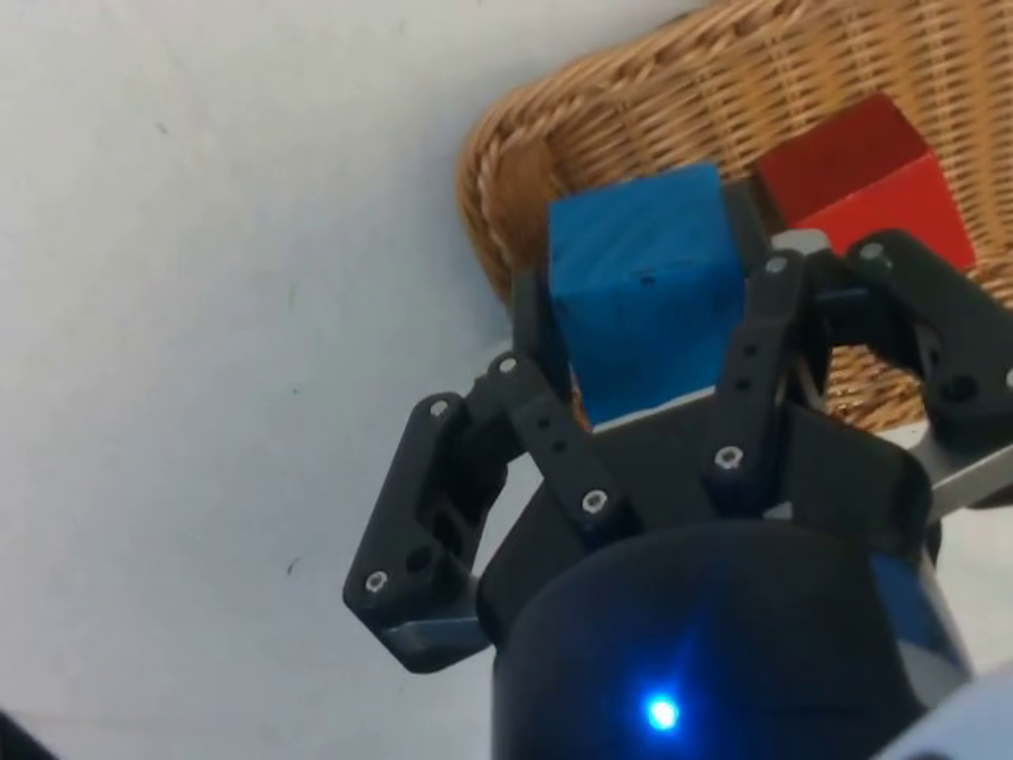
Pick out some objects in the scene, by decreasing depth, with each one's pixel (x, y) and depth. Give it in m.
1. wicker basket: [725, 83], 0.343 m
2. red cube: [865, 170], 0.319 m

